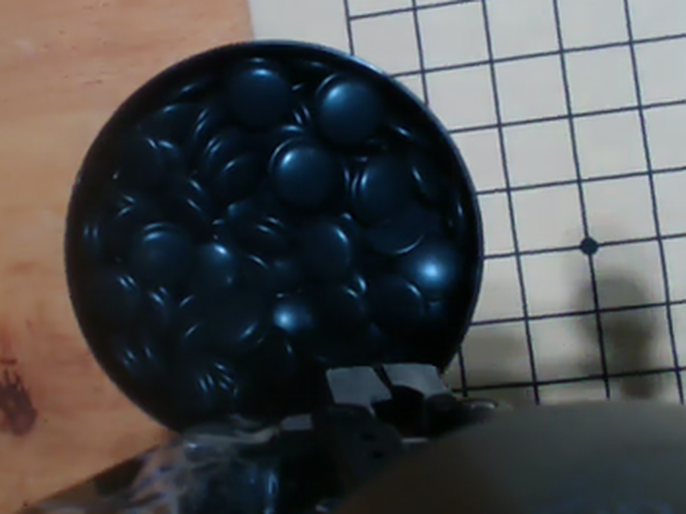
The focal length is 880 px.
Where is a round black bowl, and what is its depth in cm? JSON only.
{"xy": [277, 232], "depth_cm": 28.2}
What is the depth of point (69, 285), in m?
0.277
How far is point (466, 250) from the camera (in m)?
0.269
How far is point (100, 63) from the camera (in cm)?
32.6
